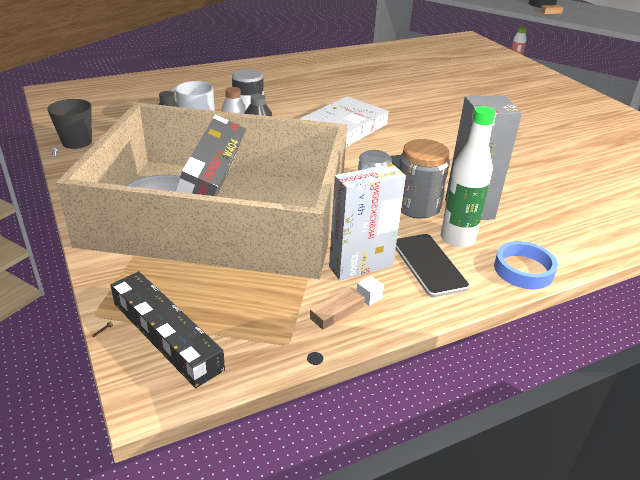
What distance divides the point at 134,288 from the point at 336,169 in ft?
1.208

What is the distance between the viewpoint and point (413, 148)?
1.036 meters

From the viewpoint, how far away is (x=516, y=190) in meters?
1.170

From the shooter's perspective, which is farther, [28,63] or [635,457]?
[28,63]

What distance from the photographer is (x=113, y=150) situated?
1042mm

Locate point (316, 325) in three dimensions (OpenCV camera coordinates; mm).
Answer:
(-5, 119, 848)

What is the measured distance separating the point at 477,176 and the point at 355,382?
1010mm

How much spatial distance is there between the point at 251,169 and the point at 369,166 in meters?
0.298

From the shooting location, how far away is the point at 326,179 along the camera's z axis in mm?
938

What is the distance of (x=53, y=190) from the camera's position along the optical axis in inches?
43.41

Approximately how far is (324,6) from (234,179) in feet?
13.981

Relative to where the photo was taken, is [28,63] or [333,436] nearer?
[333,436]

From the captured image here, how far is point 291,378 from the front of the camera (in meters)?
0.769

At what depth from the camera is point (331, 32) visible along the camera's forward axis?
14.626ft

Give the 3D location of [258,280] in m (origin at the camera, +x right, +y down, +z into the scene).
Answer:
(-0.093, 0.061, 0.921)

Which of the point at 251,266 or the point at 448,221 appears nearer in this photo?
the point at 251,266

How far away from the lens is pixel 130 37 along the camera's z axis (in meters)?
4.188
